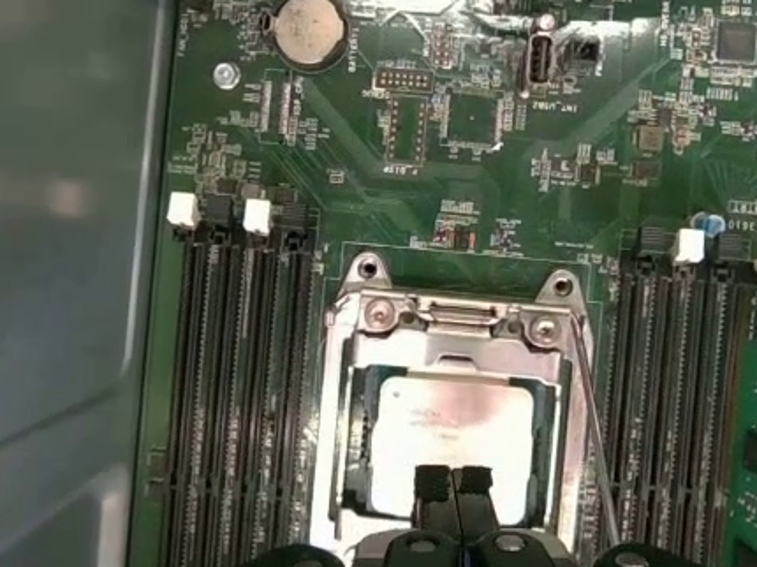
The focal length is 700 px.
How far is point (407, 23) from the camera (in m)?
0.20
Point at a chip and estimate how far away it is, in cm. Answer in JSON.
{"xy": [738, 37], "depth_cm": 19.9}
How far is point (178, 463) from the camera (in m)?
0.20
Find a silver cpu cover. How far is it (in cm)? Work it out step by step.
Location: (456, 381)
Endpoints: (323, 401), (584, 422)
Size in the image = √((584 − 323)² + (422 − 401)²) = 262 px
Actual size ≈ 7.4 cm
Depth = focal length × actual size / size in the image = 700 × 7.4 / 262 = 19.8 cm
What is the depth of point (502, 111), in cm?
20.1
